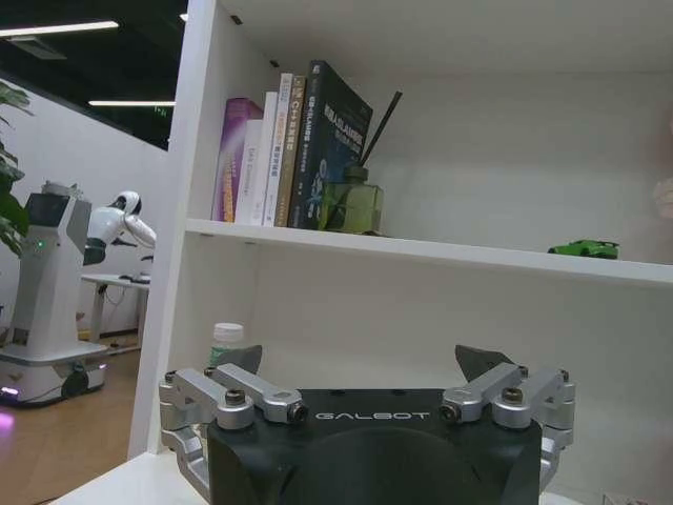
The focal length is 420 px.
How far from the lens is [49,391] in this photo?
2472 millimetres

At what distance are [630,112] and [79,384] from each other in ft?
10.14

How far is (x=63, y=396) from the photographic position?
2.55 m

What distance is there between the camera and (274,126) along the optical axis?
2.052 ft

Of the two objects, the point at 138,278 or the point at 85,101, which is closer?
the point at 138,278

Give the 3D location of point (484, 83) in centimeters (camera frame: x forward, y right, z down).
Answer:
(72.2, 25.8, -30.7)

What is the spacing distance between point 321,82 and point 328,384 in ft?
1.71

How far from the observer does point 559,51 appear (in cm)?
62.4

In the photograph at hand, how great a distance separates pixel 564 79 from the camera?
685 mm

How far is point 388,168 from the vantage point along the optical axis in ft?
2.51

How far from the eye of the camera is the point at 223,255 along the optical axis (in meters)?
0.70

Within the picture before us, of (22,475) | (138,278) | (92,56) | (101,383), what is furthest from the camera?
(92,56)

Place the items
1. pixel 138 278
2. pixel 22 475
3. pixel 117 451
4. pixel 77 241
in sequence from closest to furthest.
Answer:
pixel 22 475 → pixel 117 451 → pixel 77 241 → pixel 138 278

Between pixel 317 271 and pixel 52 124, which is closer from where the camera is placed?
pixel 317 271

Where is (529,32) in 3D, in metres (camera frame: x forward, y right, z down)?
(0.587, 0.275, -0.324)

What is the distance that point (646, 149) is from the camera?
0.65m

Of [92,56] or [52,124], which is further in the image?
[92,56]

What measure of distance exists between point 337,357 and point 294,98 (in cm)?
45.5

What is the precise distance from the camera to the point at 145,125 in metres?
5.89

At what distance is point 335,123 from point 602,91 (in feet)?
1.44

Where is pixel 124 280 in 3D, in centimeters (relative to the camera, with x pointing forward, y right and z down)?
(342.7, -176.8, 18.1)

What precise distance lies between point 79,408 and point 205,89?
2.60m

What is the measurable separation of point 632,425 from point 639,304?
7.32 inches
